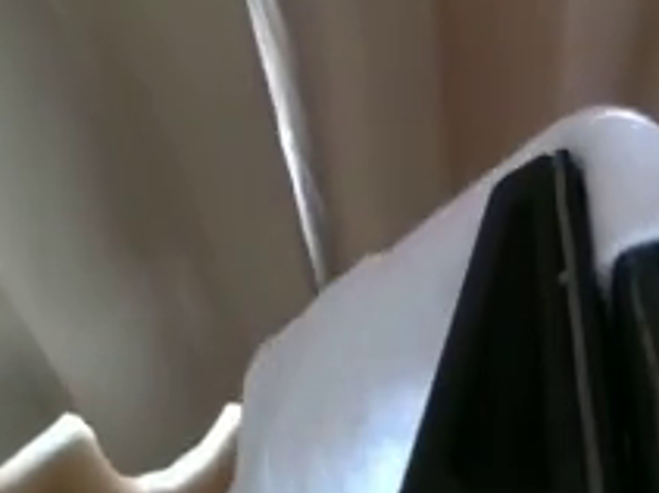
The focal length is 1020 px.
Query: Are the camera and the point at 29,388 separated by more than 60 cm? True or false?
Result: True.
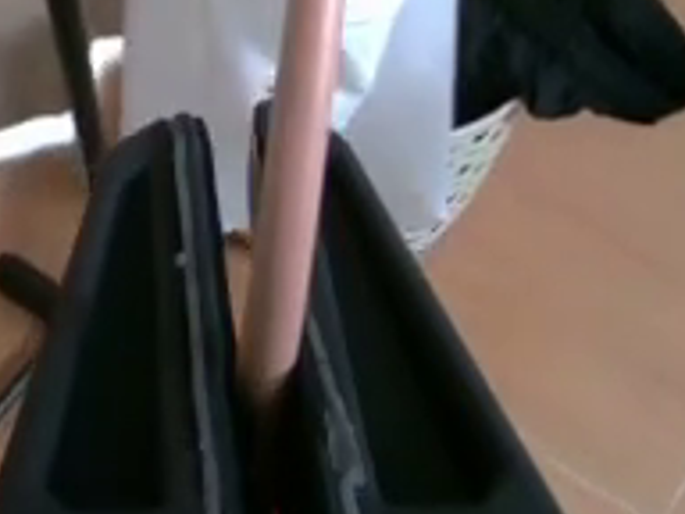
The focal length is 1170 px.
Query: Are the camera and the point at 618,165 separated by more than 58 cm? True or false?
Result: True.
